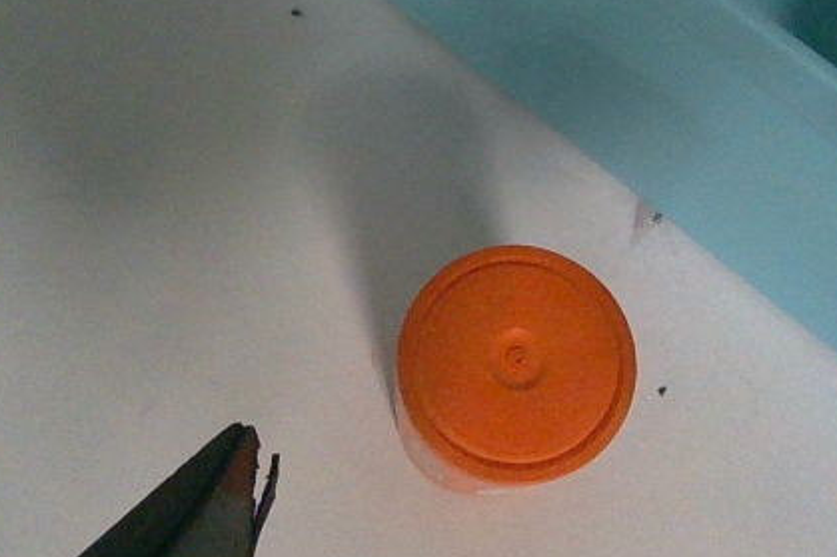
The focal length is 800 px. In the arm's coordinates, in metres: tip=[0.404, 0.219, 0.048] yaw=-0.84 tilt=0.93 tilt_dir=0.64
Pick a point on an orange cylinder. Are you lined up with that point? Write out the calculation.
Orange cylinder: pixel (514, 366)
Where the gripper would land, going straight down: (493, 478)
Error right in the picture: about 0.004 m
Error up in the picture: about 0.021 m
Picture right, in the arm's axes = (cos(yaw), sin(yaw)) = (cos(-0.84), sin(-0.84)) = (0.667, -0.745)
Picture up, in the arm's axes = (-sin(yaw), cos(yaw)) = (0.745, 0.667)
Move = error right * picture right + error up * picture up = 0.004 * (0.667, -0.745) + 0.021 * (0.745, 0.667) = (0.018, 0.011) m
Goal = tip + move = (0.404, 0.219) + (0.018, 0.011) = (0.422, 0.230) m
Length of the move = sqrt(0.018^2 + 0.011^2) = 0.021 m
Lined up (within 0.02 m)? 0.021 >= 0.02, so no
